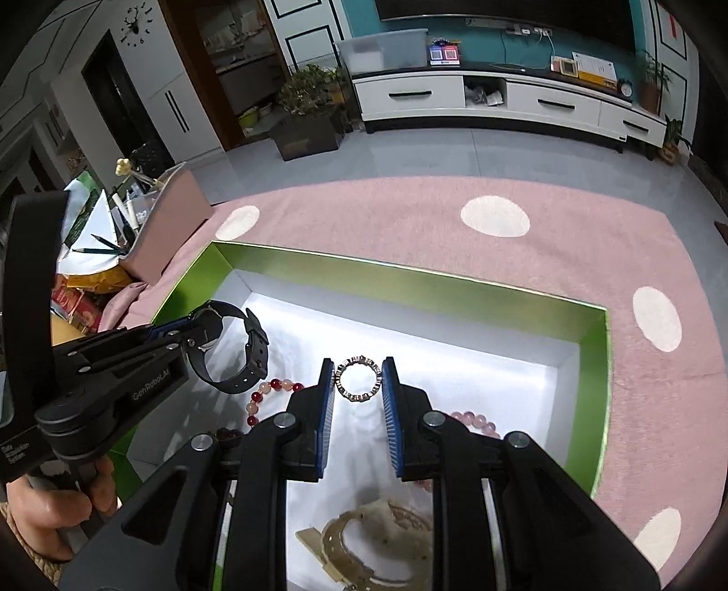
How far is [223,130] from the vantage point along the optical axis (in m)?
2.02

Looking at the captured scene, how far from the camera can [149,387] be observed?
91 millimetres

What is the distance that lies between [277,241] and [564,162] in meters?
1.46

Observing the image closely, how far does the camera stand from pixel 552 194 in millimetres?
253

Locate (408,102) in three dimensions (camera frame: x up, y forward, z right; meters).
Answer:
(1.076, 1.271, 0.271)

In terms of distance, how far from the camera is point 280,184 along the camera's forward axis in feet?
4.49

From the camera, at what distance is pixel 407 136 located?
1395 mm

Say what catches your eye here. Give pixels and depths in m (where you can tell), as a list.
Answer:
- red-and-pale bead bracelet (273, 393)
- small metal beaded ring (357, 380)
- box (410, 282): 0.148 m
- cream bangle (378, 541)

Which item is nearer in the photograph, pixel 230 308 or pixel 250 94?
pixel 230 308

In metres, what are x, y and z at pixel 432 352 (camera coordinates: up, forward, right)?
(-0.039, 0.186, 0.050)

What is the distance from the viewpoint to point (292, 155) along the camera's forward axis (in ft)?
5.01

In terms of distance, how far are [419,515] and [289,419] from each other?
11.5 cm

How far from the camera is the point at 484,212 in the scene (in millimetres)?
260

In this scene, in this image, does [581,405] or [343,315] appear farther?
[343,315]

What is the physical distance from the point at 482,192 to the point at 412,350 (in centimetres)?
20.4

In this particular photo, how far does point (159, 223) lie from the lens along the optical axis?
1.050ft

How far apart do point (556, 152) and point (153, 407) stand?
5.581ft

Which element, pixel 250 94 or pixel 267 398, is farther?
pixel 250 94
